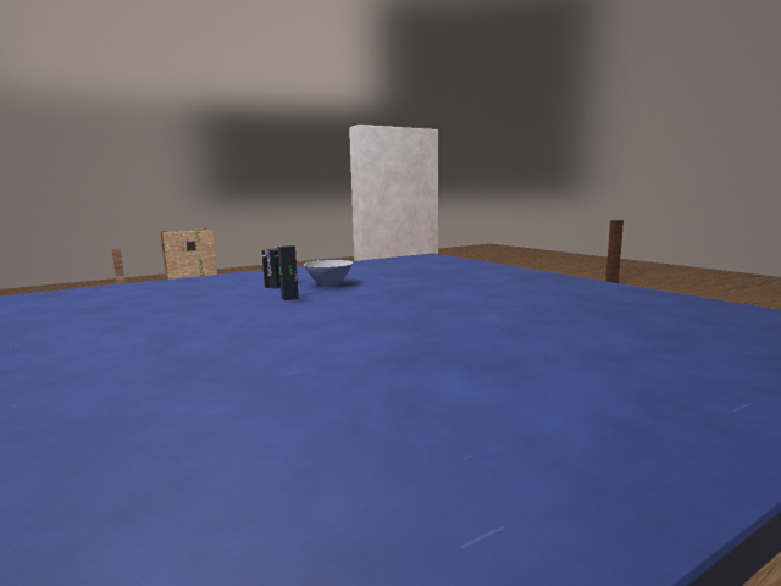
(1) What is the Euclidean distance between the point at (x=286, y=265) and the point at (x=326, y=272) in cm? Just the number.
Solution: 9.2
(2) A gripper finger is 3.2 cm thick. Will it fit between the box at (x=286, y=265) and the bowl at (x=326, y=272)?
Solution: yes
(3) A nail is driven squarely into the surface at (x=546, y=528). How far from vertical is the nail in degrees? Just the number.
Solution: 0
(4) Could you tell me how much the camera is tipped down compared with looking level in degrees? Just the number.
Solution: 12
